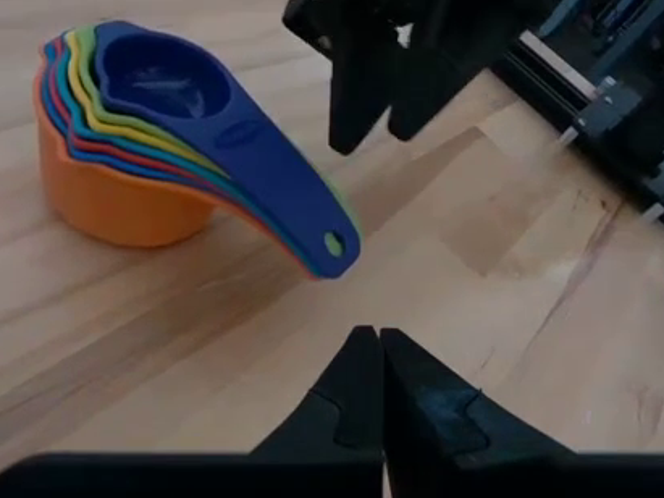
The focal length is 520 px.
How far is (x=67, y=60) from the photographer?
0.654 feet

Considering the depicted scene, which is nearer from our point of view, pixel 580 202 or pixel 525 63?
pixel 580 202

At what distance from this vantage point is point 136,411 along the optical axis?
0.196 metres

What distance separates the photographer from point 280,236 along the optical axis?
200 millimetres

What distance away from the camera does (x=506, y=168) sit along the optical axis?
1.412ft

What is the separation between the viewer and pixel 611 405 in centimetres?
31.1

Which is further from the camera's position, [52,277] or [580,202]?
[580,202]

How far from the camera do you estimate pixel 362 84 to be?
0.815 feet

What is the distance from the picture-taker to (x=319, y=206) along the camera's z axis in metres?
0.210

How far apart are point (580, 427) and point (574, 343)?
0.061 metres

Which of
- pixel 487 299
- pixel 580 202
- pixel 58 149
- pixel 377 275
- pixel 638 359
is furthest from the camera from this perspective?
pixel 580 202

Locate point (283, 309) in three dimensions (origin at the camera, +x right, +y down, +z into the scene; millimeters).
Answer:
(-23, 29, 253)

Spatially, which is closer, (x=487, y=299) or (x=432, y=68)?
(x=432, y=68)

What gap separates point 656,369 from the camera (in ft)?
1.153

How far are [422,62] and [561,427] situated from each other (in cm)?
20.9

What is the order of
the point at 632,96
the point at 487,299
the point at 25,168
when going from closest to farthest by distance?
1. the point at 25,168
2. the point at 487,299
3. the point at 632,96

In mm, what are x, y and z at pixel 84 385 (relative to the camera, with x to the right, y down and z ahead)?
(-93, 51, 194)

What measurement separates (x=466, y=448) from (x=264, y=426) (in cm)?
16.7

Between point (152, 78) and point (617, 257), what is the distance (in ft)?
1.233

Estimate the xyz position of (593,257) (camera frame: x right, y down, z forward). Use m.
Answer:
(0.204, 0.007, 0.405)

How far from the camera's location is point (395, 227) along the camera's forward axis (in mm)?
326

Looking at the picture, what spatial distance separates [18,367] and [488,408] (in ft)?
0.594

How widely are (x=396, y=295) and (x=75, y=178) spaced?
6.66 inches
